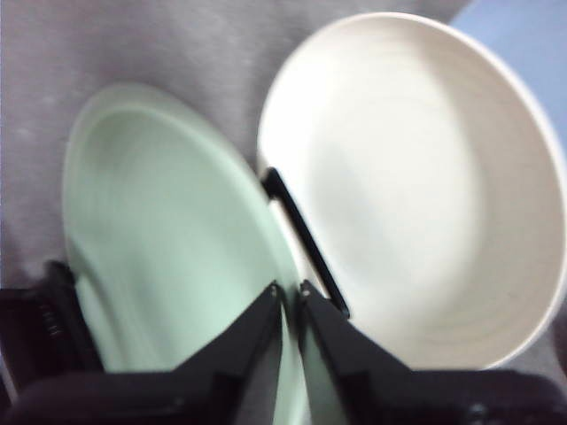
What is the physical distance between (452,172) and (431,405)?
18.3cm

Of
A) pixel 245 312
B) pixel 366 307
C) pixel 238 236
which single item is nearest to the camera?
pixel 245 312

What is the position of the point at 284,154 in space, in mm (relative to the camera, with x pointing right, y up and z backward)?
(-4, 41, -282)

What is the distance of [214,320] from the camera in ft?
0.652

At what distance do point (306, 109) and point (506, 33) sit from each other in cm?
15.6

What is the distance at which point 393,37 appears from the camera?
199 millimetres

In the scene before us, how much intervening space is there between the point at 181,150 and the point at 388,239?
0.146 meters

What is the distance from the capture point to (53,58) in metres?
0.340

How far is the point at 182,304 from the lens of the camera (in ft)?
0.705

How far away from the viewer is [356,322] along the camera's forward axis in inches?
11.23

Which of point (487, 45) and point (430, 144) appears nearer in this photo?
point (430, 144)

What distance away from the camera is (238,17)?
38.0 centimetres

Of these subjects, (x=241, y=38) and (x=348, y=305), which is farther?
(x=241, y=38)

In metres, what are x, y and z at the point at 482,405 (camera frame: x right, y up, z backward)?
(0.025, -0.025, -0.052)

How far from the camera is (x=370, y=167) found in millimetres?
256

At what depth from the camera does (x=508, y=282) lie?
0.642ft

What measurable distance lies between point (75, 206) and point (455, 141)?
0.712ft

